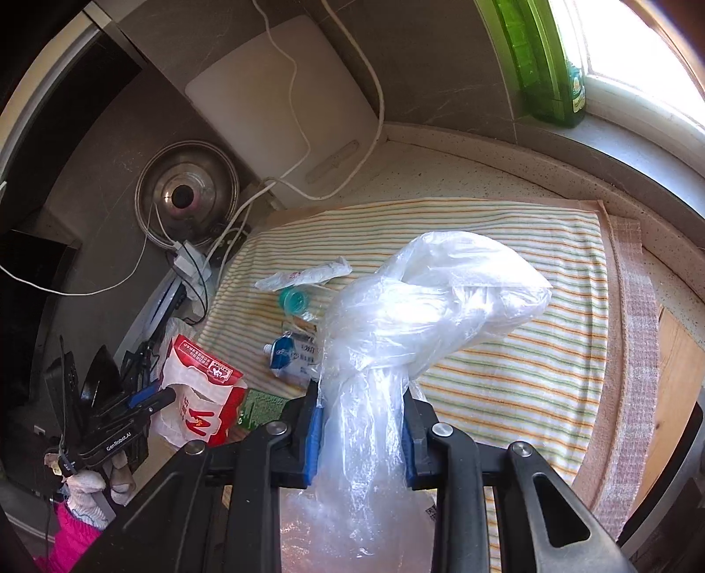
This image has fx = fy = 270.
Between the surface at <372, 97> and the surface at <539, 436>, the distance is 61.2 cm.
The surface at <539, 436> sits 14.7 cm from the camera.
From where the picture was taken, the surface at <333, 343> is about 10.0 cm away.
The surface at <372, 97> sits 44.2 cm from the camera.
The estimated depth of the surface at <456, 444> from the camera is 6.7 cm.
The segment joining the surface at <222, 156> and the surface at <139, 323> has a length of 58.5 cm.
